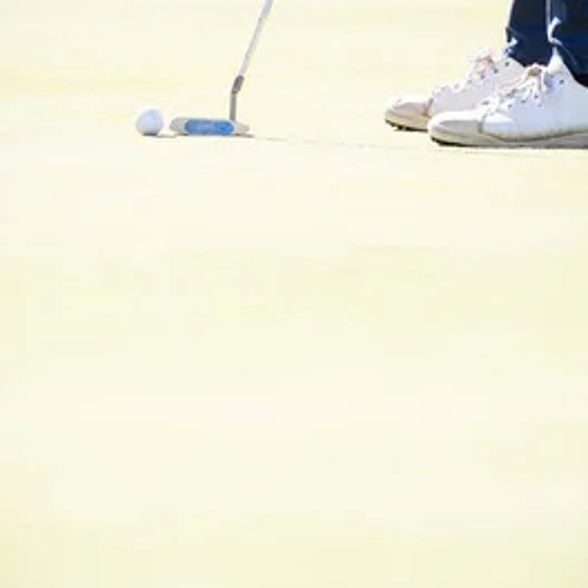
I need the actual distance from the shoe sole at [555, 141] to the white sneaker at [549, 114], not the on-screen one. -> 0.04 m
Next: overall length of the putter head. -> 0.11 m
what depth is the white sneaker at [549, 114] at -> 3.99 m
